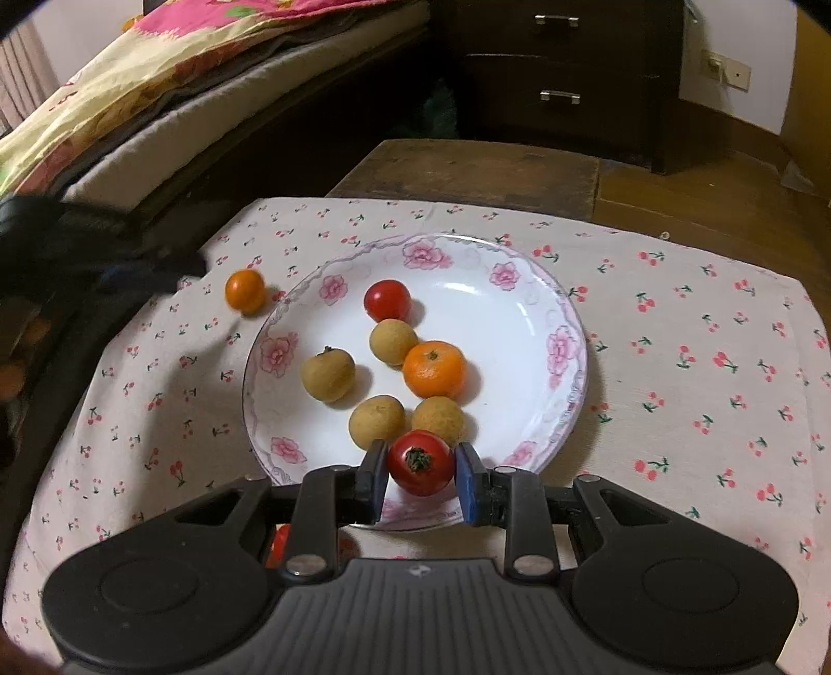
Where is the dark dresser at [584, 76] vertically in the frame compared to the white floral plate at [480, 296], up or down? up
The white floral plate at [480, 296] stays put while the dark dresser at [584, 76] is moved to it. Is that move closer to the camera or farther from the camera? closer
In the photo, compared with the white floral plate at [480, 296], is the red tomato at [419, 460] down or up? down
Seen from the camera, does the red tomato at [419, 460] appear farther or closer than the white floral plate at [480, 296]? closer
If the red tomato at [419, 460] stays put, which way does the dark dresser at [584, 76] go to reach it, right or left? left
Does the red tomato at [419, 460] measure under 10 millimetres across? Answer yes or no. no
